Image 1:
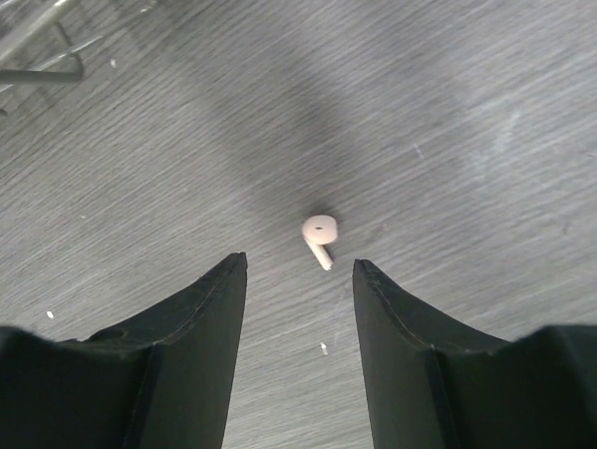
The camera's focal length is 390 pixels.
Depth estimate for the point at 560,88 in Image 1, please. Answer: 0.166 m
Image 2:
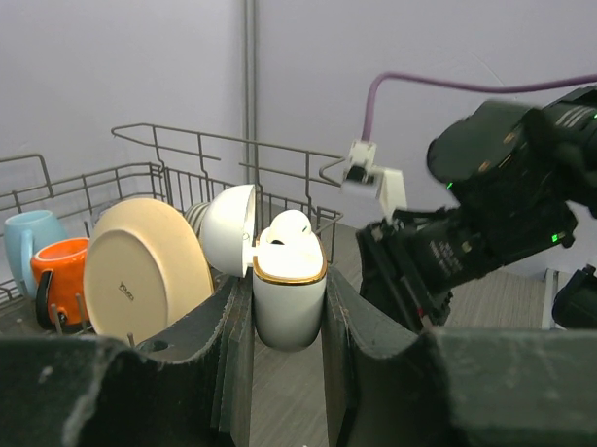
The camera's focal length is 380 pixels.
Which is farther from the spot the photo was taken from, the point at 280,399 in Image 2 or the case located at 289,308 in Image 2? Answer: The point at 280,399 in Image 2
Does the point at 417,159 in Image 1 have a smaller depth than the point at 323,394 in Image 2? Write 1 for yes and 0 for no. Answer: 1
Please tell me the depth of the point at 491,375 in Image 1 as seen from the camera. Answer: 0.045 m
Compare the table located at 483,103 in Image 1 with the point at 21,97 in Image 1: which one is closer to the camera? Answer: The table located at 483,103 in Image 1
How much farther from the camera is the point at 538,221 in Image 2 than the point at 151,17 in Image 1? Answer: 0.077 m
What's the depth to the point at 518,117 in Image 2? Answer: 0.228 m
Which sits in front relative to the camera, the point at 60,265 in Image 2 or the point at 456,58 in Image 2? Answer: The point at 60,265 in Image 2
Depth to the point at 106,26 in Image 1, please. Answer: 0.194 m
